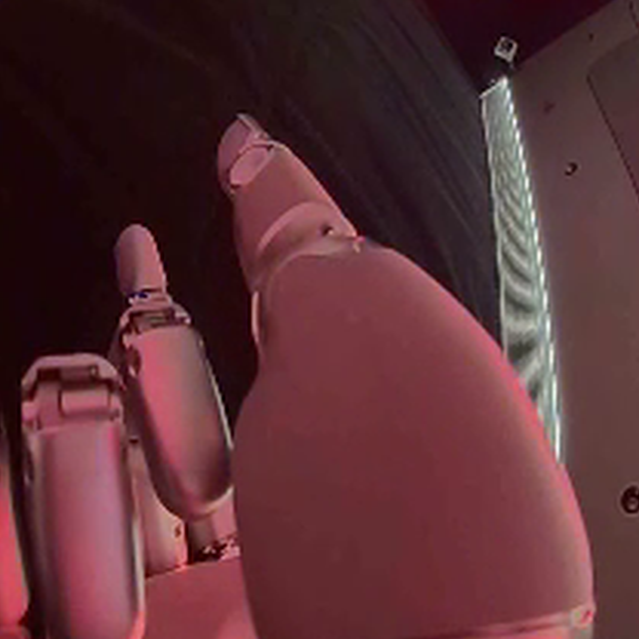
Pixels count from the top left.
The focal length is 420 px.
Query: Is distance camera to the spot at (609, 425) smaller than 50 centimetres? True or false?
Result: false
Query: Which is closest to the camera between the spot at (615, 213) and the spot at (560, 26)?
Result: the spot at (615, 213)
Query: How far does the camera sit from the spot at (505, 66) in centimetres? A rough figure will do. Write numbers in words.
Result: two hundred sixty-two centimetres
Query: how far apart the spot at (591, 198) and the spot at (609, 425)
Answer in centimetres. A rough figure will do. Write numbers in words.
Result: eighty-five centimetres
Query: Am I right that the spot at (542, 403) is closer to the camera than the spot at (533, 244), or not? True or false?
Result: true
